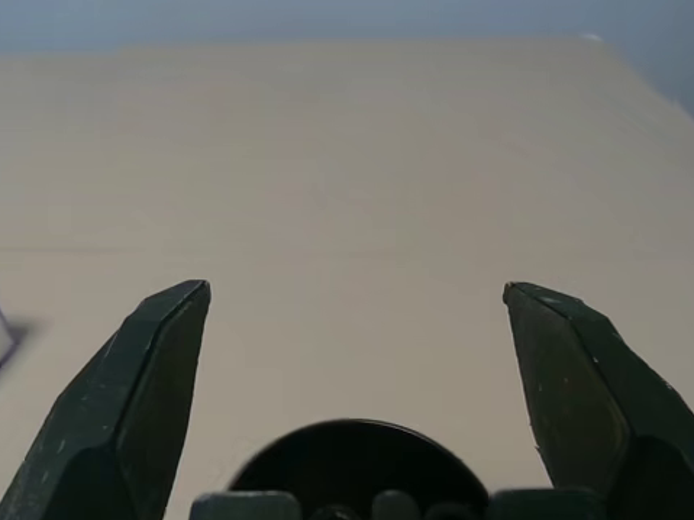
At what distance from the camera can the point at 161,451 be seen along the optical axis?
0.302ft

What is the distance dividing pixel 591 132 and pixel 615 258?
0.835 feet

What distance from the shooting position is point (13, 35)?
1.333 meters

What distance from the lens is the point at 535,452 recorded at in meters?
0.322

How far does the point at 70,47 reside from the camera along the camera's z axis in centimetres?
134.7

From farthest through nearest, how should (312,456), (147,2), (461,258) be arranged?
(147,2) → (461,258) → (312,456)

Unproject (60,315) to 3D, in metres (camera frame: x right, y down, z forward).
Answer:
(-0.213, 0.041, 0.406)

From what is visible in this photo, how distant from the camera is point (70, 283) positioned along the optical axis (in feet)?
1.433

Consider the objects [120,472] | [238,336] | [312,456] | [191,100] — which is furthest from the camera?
[191,100]

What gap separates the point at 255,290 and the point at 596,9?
3.956 feet

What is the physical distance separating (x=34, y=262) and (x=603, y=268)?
1.518 feet

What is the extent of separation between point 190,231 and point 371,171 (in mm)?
200

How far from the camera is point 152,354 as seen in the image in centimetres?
9.1

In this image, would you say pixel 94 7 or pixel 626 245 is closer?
pixel 626 245

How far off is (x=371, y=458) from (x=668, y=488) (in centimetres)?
12.7

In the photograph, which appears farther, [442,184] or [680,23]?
[680,23]

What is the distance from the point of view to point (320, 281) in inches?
17.38

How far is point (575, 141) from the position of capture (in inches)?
25.62

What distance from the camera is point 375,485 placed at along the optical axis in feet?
0.649

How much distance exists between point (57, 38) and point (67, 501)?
5.085 feet

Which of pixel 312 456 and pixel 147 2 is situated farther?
pixel 147 2

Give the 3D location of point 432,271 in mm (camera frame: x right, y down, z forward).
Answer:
(66, 9, 453)

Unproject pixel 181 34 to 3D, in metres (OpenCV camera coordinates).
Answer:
(-0.395, -0.544, 1.324)
